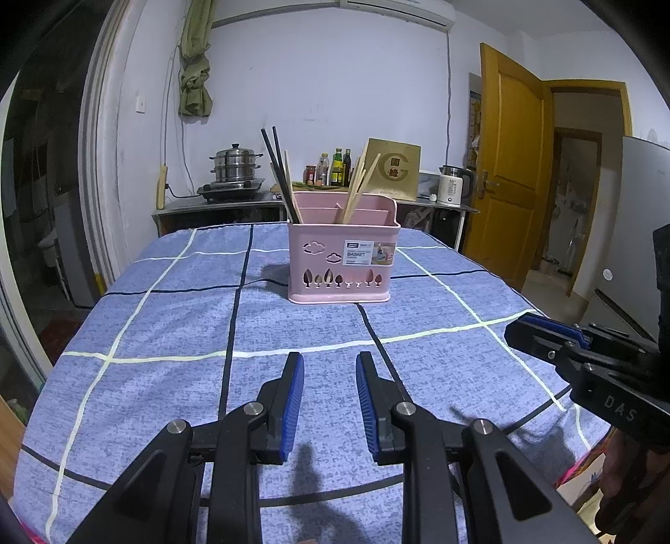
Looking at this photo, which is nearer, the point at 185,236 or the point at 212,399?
the point at 212,399

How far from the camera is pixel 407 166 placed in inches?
46.36

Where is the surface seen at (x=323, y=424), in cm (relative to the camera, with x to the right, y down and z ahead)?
(-0.7, 10.6, 18.9)

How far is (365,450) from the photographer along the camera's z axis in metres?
0.17

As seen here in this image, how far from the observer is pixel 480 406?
19.9 cm

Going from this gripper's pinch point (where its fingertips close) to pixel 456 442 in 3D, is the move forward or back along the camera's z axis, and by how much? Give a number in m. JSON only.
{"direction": "back", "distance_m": 0.067}

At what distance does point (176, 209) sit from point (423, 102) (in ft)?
5.68

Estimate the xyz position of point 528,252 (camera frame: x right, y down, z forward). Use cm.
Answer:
(161.4, -33.3, 164.8)

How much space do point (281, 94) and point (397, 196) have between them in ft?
3.36

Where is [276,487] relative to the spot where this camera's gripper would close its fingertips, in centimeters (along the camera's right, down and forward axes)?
(-3.8, 9.9, 0.5)

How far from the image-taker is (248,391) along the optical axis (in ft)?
0.69

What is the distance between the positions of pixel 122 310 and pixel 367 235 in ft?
1.22

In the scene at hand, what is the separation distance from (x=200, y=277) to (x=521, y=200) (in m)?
2.00

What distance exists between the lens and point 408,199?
1.28 m

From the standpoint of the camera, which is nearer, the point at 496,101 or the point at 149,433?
the point at 149,433

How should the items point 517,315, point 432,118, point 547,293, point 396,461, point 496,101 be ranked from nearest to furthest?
point 396,461
point 517,315
point 496,101
point 432,118
point 547,293

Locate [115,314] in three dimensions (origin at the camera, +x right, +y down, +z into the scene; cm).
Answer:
(-32.2, 3.2, 28.0)

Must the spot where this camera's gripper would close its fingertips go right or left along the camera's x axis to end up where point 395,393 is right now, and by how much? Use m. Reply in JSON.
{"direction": "right", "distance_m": 0.023}

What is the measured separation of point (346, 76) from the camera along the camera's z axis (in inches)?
49.16

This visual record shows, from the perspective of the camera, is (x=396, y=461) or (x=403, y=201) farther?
(x=403, y=201)

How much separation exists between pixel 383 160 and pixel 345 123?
0.54 metres

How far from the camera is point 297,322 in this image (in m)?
0.31

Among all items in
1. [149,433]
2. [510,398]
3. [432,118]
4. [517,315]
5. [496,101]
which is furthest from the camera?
[432,118]

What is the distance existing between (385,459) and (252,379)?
18.6cm

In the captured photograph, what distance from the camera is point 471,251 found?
152.2 cm

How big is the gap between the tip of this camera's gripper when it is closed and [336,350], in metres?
0.14

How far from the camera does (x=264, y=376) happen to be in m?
0.23
